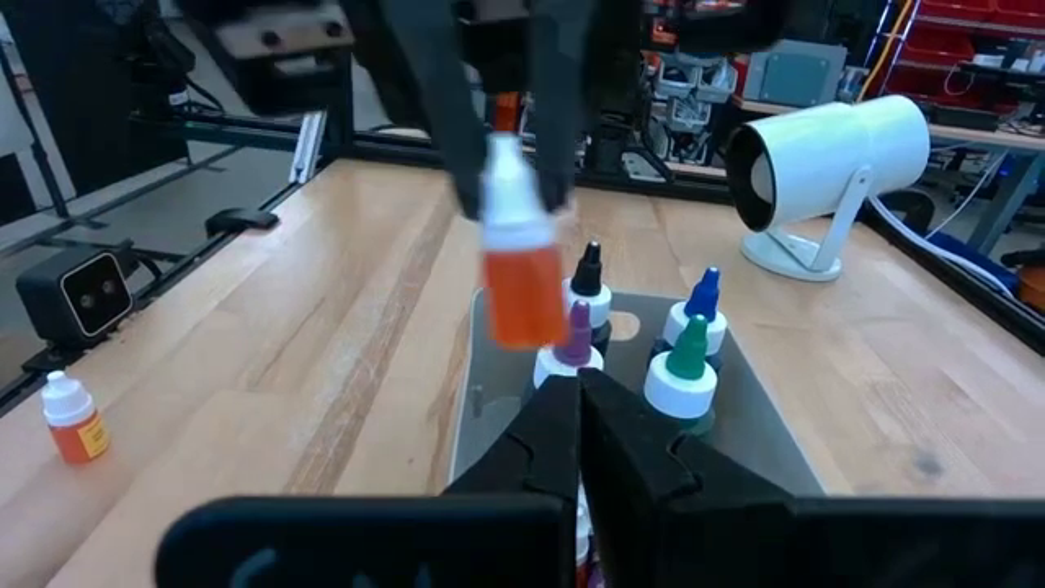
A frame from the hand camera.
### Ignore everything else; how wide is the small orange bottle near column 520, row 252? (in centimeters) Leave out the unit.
1.6

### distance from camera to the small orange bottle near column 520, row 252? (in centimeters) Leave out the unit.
11.8

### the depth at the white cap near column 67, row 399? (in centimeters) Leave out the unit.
24.5

